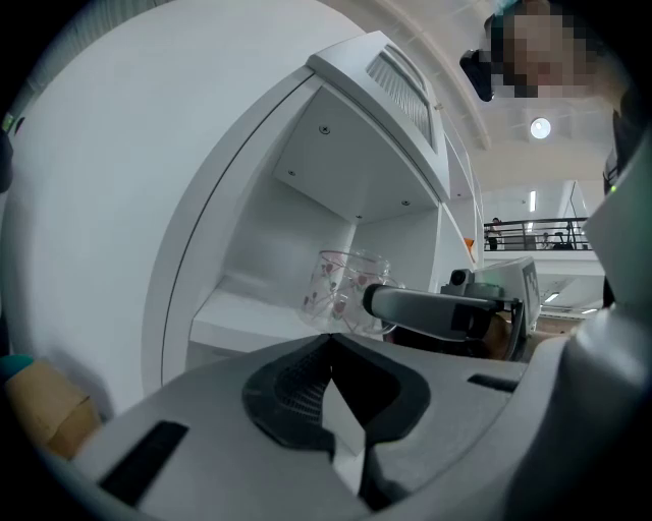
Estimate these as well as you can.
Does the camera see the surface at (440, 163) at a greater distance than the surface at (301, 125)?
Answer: Yes.
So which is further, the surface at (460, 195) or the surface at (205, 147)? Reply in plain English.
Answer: Of the surface at (460, 195) and the surface at (205, 147), the one sitting further away is the surface at (460, 195).
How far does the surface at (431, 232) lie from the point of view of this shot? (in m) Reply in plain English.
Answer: The scene depth at the surface at (431, 232) is 0.235 m.
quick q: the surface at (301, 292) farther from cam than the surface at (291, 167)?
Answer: Yes.
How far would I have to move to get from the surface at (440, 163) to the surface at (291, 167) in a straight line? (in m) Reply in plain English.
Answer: The surface at (291, 167) lies at a distance from the surface at (440, 163) of about 0.275 m.
